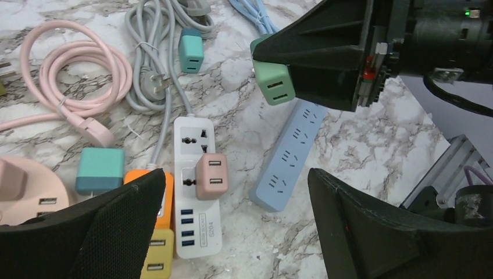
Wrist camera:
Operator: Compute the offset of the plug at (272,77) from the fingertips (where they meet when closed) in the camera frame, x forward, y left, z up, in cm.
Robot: 4.7, -2.6, 7.0
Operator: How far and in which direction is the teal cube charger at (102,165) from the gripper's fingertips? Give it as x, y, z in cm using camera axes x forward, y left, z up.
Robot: 10.4, 14.1, -0.5
